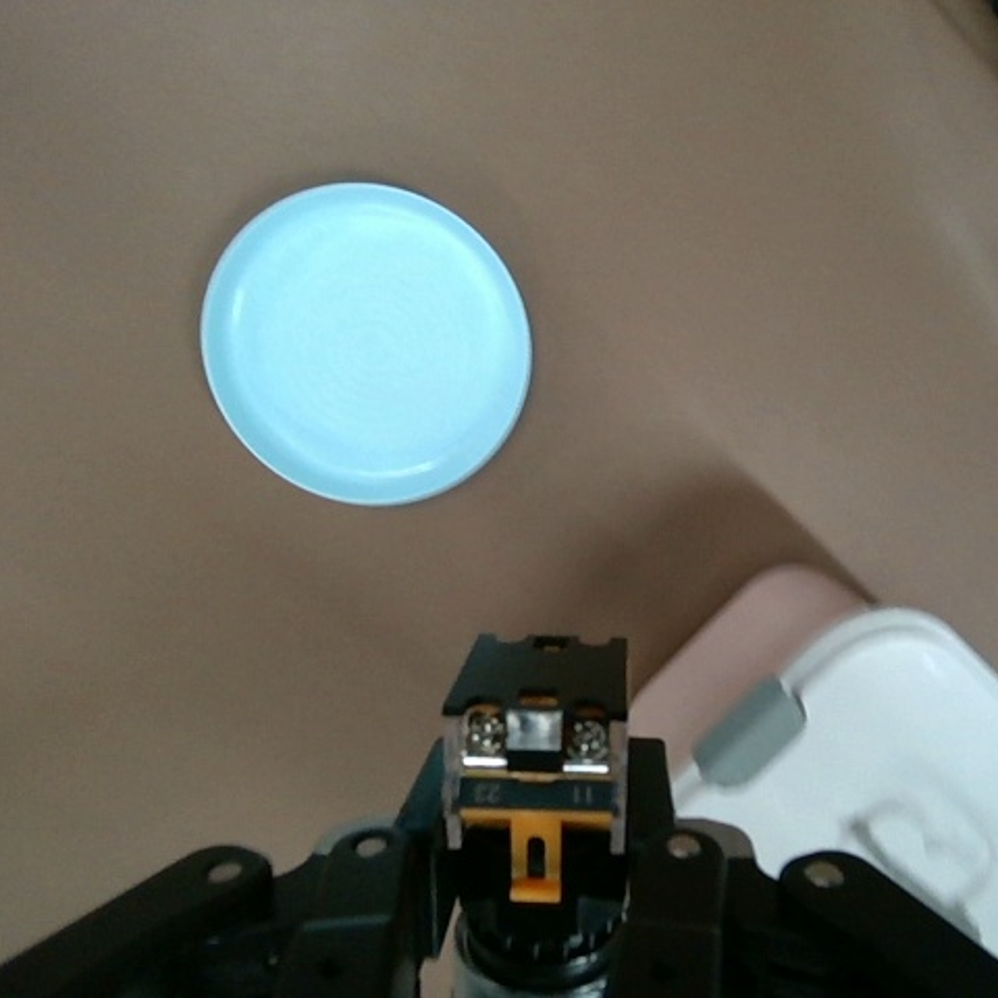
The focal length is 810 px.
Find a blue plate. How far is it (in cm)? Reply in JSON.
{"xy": [366, 331], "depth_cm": 48.1}
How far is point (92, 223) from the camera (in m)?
0.440
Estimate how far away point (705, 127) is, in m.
0.486
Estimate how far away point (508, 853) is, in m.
0.120
